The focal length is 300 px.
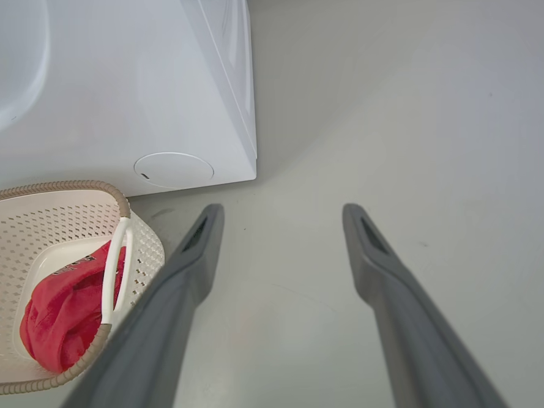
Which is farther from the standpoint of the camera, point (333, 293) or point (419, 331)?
point (333, 293)

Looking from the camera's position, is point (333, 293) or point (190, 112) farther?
point (333, 293)

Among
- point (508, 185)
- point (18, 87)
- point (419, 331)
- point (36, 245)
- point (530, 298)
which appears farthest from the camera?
point (36, 245)

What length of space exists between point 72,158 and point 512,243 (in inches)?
24.77

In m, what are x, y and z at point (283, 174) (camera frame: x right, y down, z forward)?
(0.020, -0.053, 0.531)

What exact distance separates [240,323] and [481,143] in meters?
0.489

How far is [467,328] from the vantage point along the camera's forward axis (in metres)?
0.389

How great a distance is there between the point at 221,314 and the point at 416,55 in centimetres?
61.0

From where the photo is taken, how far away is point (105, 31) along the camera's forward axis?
247 millimetres

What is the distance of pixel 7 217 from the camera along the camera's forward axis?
452 millimetres

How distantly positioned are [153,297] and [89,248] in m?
0.539

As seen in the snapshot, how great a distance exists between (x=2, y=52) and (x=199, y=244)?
13.40 inches

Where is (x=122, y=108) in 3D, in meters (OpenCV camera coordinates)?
(-0.165, -0.106, 0.330)

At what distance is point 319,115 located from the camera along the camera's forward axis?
0.571m

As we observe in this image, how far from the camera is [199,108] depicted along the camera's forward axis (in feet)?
1.117

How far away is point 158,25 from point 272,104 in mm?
371

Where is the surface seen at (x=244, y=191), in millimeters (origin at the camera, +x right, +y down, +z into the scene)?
(-49, -23, 530)

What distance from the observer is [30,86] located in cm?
30.6

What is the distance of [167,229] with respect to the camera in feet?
1.717

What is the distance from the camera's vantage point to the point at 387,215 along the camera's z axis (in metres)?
0.470

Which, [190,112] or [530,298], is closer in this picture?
[190,112]

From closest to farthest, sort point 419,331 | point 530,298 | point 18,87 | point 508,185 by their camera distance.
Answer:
point 419,331, point 18,87, point 530,298, point 508,185

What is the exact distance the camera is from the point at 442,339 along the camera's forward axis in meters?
0.064
